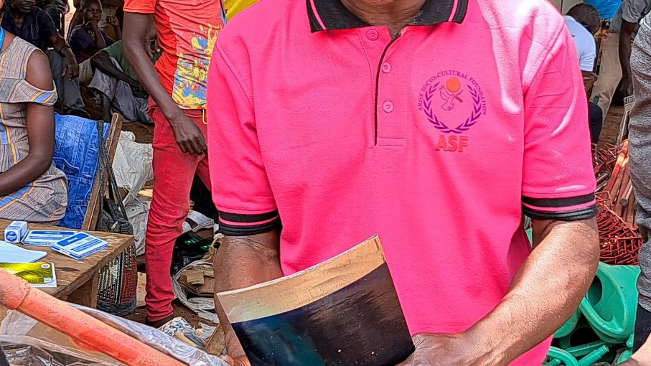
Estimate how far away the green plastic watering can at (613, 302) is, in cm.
331.1
